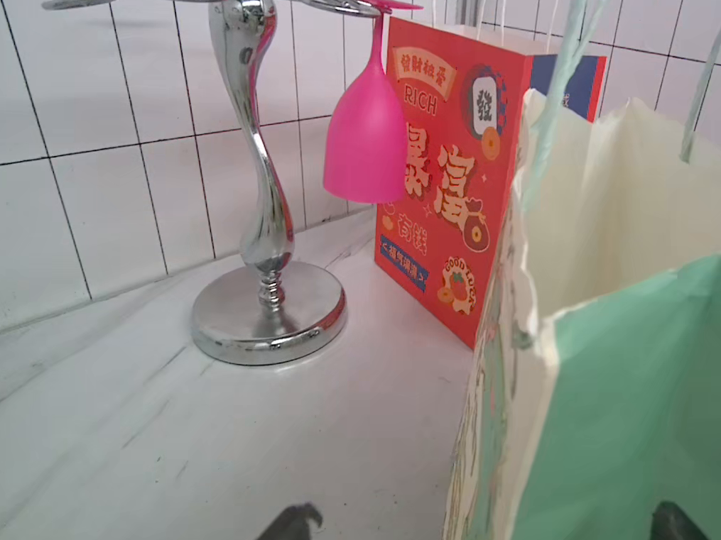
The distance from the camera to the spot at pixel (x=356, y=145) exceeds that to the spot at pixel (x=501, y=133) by 7.0 centimetres.
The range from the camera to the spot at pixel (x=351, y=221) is 70.5 centimetres.
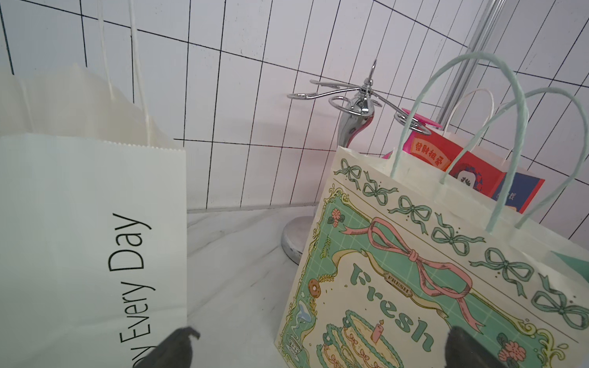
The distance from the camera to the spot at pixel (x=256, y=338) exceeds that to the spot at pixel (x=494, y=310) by 18.5 centimetres.
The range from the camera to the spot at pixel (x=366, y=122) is 41.9 centimetres.
